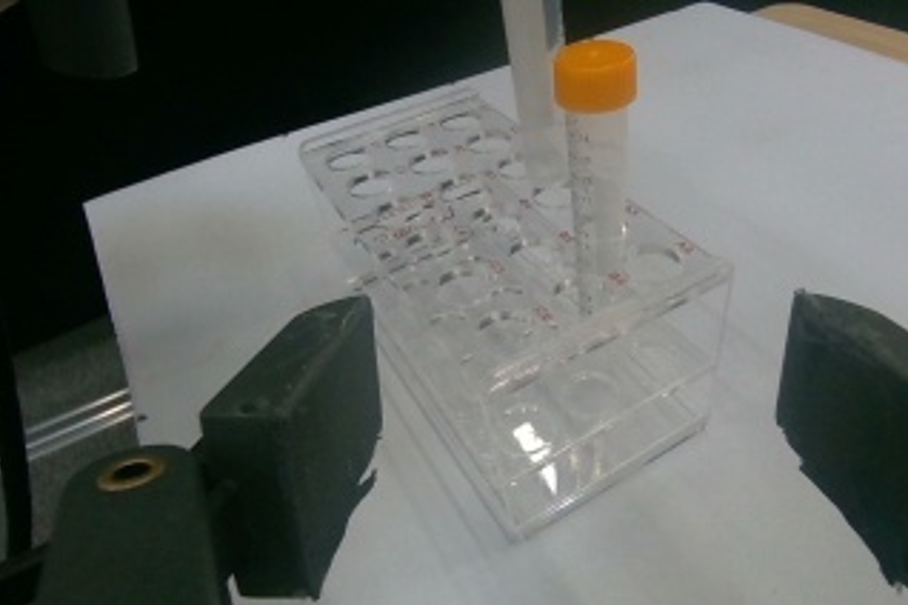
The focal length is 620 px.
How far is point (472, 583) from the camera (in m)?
0.186
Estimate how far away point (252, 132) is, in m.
1.002
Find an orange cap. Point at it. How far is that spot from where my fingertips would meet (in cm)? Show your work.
Where the fingertips would meet: at (585, 378), depth ≈ 11.2 cm
Orange cap: at (598, 64), depth ≈ 15.1 cm
Forward = object depth - fingertip depth = 15.1 - 11.2 = 3.9 cm
Right of the fingertips ≈ 0.6 cm
Down from the fingertips ≈ -7.4 cm
Distance = √(forward² + right² + down²) = √(3.9² + 0.6² + (-7.4)²) = 8.4 cm
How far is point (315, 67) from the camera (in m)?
0.928
